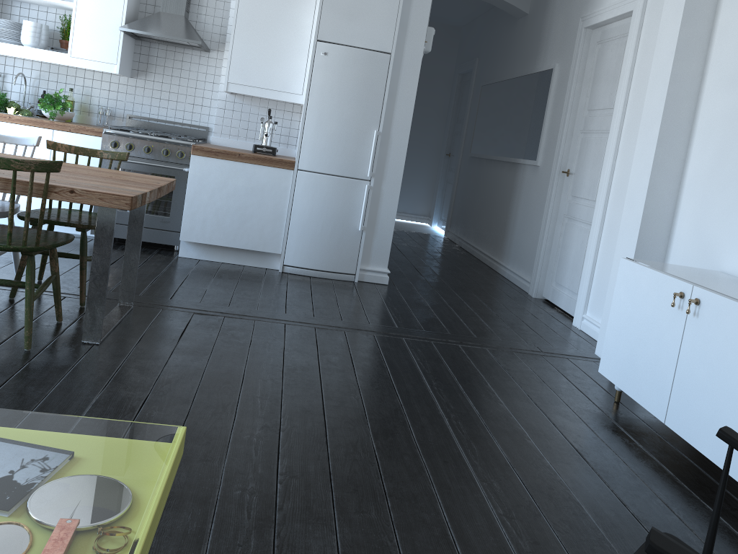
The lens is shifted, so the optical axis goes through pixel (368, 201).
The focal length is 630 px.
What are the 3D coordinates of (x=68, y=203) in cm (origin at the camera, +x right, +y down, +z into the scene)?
(-240, 1, 505)

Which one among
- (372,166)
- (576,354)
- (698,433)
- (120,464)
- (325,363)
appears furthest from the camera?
(120,464)

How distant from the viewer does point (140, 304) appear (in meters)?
3.59

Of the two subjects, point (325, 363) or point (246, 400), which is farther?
point (325, 363)

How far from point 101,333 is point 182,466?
1227mm

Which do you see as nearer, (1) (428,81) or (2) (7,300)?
(2) (7,300)

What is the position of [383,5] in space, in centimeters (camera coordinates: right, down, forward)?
(11, -149, 484)

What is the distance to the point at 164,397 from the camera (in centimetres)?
247

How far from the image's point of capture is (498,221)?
6.85 m

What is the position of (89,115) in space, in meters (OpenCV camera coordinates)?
(-2.42, -0.74, 5.48)

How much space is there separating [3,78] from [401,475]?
493 cm

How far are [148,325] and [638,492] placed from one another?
236 centimetres

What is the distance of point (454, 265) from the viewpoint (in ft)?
21.5

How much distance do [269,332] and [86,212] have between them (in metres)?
1.31

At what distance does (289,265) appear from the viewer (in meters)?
5.01

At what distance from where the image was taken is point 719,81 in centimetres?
356

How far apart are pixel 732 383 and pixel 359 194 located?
306 cm

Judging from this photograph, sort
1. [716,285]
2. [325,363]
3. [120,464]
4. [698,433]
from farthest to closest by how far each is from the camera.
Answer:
[120,464]
[716,285]
[325,363]
[698,433]

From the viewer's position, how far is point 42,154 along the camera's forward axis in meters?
4.99

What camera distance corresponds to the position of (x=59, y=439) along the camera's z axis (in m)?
7.39

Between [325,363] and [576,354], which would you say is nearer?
[325,363]

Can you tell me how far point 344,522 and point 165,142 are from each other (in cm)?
370

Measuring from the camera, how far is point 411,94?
197 inches
